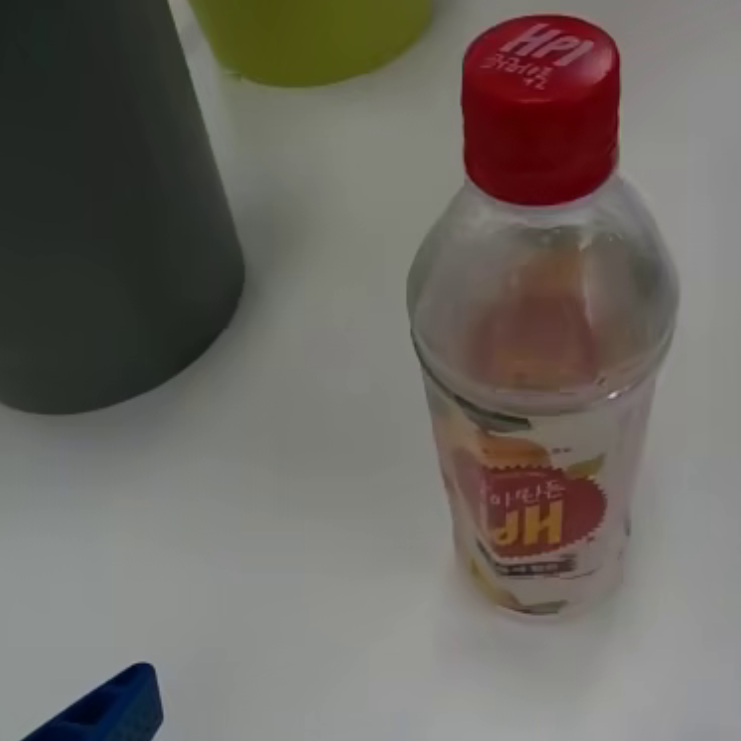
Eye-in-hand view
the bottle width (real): 66 mm
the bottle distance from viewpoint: 173 mm
